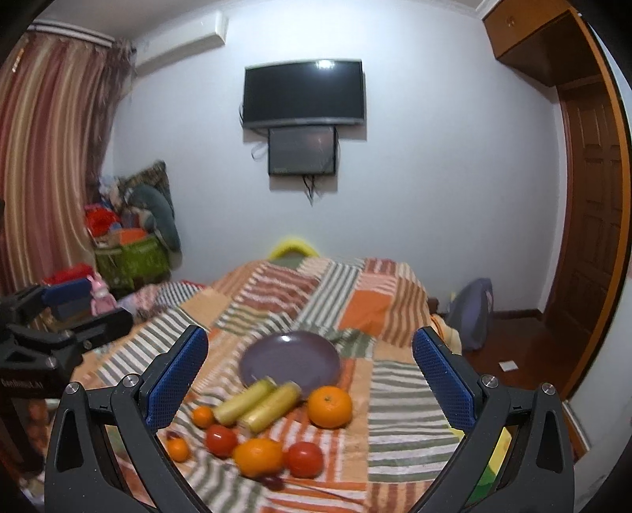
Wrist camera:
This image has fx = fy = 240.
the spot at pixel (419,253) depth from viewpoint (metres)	1.44
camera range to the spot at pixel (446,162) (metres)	1.24
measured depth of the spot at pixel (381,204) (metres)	1.39
